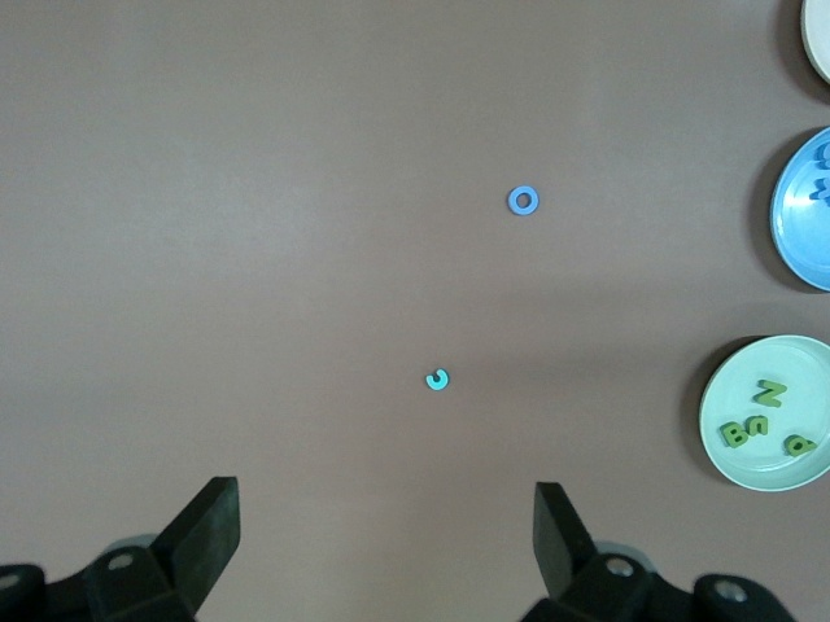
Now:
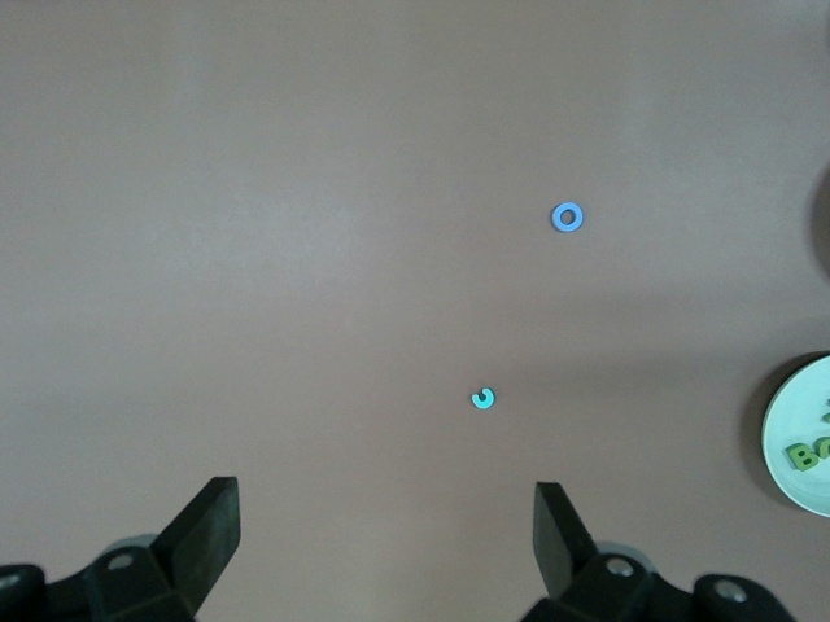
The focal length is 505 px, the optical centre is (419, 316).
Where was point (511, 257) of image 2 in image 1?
[467, 239]
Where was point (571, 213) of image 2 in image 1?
[527, 196]
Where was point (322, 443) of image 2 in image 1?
[273, 425]
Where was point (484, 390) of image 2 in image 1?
[438, 371]
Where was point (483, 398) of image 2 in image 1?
[437, 379]
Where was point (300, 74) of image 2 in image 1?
[253, 41]
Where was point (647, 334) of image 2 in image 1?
[597, 318]
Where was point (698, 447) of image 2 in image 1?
[641, 427]
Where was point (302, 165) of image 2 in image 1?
[255, 137]
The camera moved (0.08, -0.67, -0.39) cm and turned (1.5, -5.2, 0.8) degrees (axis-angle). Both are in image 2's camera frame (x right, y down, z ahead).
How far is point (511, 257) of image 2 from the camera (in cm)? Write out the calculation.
In image 1: (467, 239)
Lens distortion: small
With the camera's turn undone = (467, 239) rotated by (-1.5, 5.2, -0.8) degrees = (513, 251)
Disparity in y = 251 - 257 = -6 px, too small to triangulate
Depth by eye ~ 58.6 cm
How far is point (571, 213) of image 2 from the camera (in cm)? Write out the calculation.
In image 1: (527, 196)
Lens distortion: small
With the camera's turn undone = (527, 196) rotated by (-1.5, 5.2, -0.8) degrees = (574, 205)
Disparity in y = 205 - 213 = -8 px, too small to triangulate
Depth by eye ~ 57.6 cm
